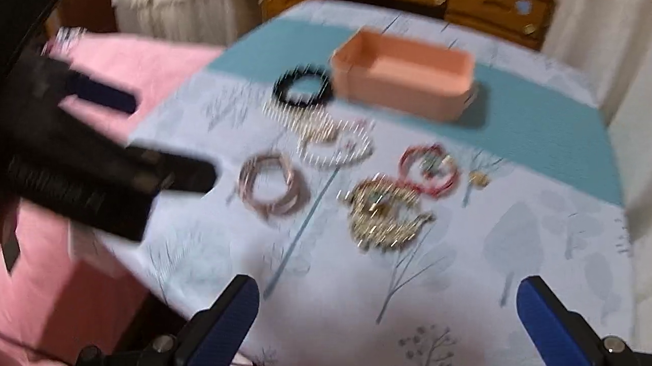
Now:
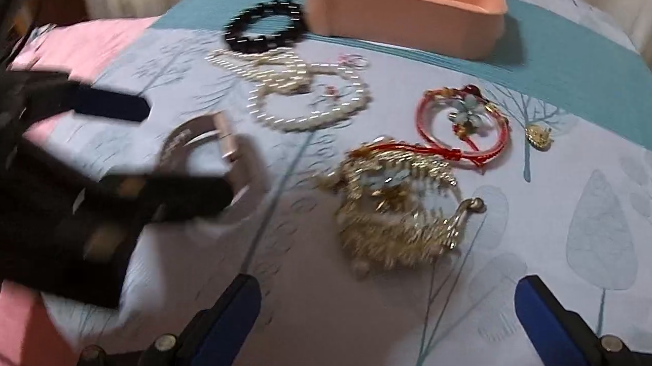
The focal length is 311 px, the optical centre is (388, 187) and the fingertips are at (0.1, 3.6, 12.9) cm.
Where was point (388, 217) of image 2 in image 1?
[377, 220]
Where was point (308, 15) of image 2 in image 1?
[334, 81]
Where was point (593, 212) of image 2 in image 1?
[511, 227]
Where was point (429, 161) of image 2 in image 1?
[404, 191]
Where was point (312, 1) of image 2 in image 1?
[337, 71]
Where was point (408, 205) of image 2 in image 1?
[389, 214]
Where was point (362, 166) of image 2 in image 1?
[365, 191]
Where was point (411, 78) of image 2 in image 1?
[401, 136]
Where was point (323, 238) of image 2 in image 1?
[340, 229]
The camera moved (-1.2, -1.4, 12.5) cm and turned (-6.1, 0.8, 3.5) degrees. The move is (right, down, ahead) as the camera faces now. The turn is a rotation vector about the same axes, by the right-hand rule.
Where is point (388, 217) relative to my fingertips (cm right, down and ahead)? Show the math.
Same point in image 1: (377, 220)
Lens distortion: small
Corrected for the turn = (377, 220) rotated by (6.1, -0.8, -3.5) degrees = (374, 188)
Parallax in y = 188 − 217 = -29 px
Pixels from centre = 188 − 187 = 1 px
Depth = (focal length × move down − pixels from centre × move ahead) / parallax = (311 × (-1.4) − 1 × 12.5) / (-29) = (-435.4 − 12.5) / (-29) = -447.9 / (-29) = 15.4 cm
Right of the camera = (x − centre x) × depth / focal length = (388 − 388) × 15.4 / 311 = 0.0 cm
Down from the camera = (y − centre y) × depth / focal length = (217 − 187) × 15.4 / 311 = 1.5 cm
Offset = (right, down, depth) − fingertips = (0.0, 1.5, 15.4) − (0.1, 3.6, 12.9) = (-0.1, -2.1, 2.5) cm
Would the fingertips close on that exact spot? no
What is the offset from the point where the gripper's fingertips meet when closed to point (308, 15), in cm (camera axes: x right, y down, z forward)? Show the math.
Same point in image 1: (334, 81)
Lens distortion: too large to triangulate
Depth by eye ≈ 24.0 cm
Right of the camera ≈ -7.2 cm
Down from the camera ≈ -15.4 cm
Offset = (right, down, depth) − fingertips = (-7.2, -15.4, 24.0) − (0.1, 3.6, 12.9) = (-7.3, -19.0, 11.1) cm
Would the fingertips close on that exact spot? no
